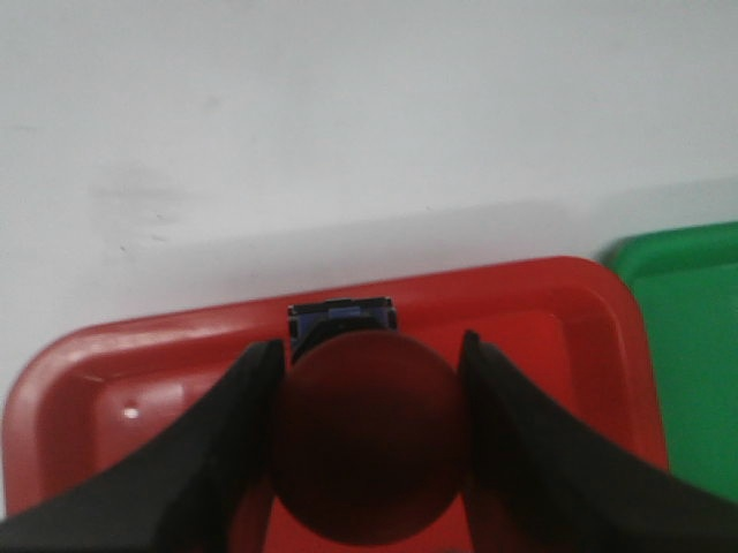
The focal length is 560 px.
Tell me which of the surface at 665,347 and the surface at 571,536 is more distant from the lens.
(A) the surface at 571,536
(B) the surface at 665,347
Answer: (B)
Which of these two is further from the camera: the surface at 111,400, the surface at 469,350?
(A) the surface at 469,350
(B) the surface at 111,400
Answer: (B)
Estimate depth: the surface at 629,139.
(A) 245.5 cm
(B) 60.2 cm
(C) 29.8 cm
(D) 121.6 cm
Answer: (C)
